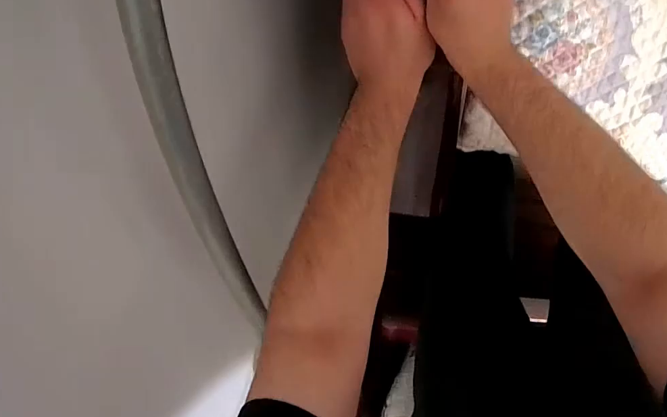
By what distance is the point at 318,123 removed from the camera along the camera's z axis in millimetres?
556

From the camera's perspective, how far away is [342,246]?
0.341 metres

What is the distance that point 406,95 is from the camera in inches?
14.37

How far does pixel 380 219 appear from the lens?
361 millimetres

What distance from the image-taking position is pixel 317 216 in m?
0.352

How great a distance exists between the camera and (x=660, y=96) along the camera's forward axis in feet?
1.466

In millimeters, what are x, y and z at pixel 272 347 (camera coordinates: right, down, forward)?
(-54, 111, 327)

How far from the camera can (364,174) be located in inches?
13.93

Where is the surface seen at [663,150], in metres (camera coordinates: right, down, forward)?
(0.519, -0.088, 0.512)

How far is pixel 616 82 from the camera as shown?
18.22 inches

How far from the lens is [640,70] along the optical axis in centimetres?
43.3

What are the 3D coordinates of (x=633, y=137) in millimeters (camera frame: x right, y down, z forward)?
(453, -107, 514)
